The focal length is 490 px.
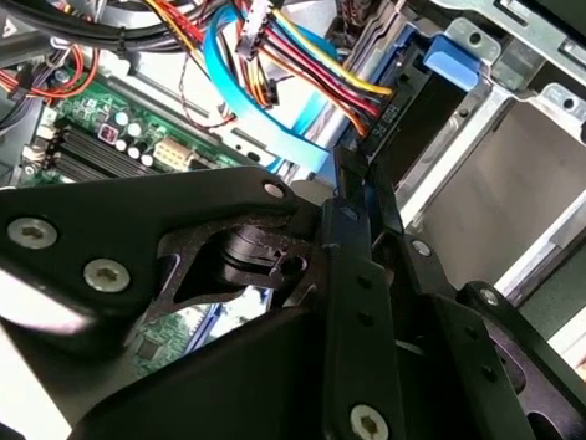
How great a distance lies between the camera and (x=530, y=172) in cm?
22.1

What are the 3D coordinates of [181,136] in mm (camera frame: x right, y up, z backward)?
(-70, 53, -315)

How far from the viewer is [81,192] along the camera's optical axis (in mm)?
85

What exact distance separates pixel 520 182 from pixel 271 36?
0.144m

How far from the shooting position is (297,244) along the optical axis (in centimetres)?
11.4

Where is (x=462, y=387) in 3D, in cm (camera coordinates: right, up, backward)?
(2.8, -2.8, -7.9)

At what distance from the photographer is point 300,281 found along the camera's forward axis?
0.110m

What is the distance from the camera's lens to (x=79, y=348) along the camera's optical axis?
0.231 feet

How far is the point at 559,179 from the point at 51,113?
0.292m

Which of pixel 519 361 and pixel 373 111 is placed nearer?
pixel 519 361

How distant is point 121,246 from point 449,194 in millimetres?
263

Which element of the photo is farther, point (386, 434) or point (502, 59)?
point (502, 59)

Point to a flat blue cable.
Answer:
(235,95)

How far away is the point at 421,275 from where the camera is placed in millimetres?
116

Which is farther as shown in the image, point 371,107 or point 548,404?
point 371,107

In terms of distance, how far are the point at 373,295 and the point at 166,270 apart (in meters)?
0.039

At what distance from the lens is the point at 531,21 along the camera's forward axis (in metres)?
0.126

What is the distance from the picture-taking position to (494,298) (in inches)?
4.74
